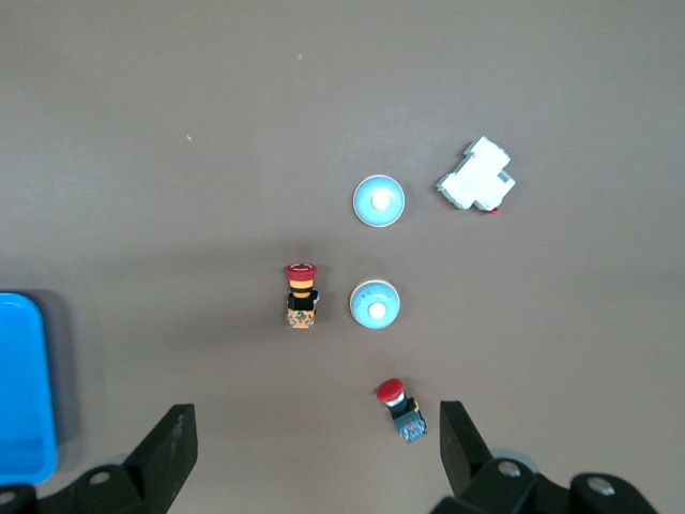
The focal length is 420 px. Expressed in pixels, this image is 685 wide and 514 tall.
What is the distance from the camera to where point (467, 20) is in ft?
1.60

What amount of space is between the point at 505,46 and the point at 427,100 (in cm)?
11.1

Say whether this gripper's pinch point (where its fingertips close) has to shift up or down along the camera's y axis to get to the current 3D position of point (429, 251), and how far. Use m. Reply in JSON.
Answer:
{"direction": "up", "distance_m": 0.070}

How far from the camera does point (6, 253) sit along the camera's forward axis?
532 mm

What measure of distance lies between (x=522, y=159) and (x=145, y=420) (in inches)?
24.08

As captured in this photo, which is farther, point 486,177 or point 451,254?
point 451,254

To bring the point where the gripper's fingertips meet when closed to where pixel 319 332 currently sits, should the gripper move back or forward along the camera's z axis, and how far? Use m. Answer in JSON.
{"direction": "forward", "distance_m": 0.387}

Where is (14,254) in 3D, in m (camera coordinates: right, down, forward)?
(-0.429, -0.006, 0.533)

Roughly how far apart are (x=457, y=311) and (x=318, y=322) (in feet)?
0.60

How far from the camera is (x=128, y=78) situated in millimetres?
500

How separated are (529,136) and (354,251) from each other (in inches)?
10.19

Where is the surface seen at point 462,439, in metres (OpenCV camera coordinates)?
(0.034, 0.053, 0.120)

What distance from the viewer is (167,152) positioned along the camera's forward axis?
51.4cm

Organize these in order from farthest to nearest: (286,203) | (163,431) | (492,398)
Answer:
(492,398) > (286,203) > (163,431)

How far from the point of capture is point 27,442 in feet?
1.88

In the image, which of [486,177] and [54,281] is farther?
[54,281]

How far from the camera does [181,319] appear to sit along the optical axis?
547mm

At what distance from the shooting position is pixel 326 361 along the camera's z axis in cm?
55.7

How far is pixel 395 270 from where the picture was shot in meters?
0.54

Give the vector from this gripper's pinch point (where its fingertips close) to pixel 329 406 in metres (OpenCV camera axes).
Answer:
(-0.011, 0.143, 0.403)

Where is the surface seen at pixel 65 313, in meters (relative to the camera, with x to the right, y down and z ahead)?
(-0.371, 0.072, 0.545)

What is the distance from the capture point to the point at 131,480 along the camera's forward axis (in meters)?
0.10

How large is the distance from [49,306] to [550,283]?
0.66 metres

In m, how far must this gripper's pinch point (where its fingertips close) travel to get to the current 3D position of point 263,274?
0.39

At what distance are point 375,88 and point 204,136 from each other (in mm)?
217

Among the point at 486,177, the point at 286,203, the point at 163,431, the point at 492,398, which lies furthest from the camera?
the point at 492,398

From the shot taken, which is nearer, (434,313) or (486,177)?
(486,177)
